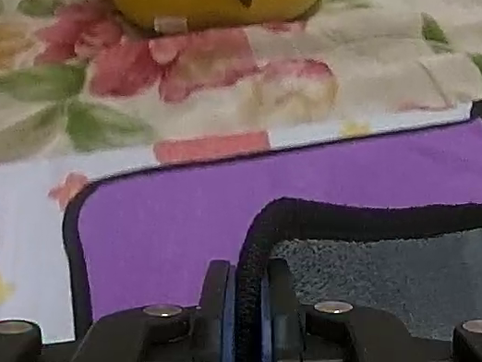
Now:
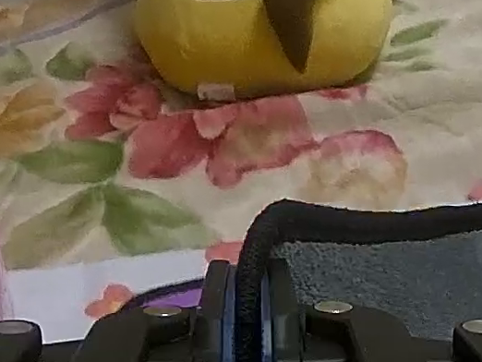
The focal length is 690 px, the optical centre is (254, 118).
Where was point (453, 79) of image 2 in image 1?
[389, 18]
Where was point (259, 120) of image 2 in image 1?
[208, 47]
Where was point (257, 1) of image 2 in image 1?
out of view
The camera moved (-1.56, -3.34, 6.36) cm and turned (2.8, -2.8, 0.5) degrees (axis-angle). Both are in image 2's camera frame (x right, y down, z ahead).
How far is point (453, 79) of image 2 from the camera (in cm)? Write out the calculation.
In image 1: (389, 18)
Lens distortion: too large to triangulate
Depth ≈ 61.8 cm
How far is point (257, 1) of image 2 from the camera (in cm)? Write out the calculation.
In image 1: out of view, so can't triangulate
Depth ≈ 54.8 cm
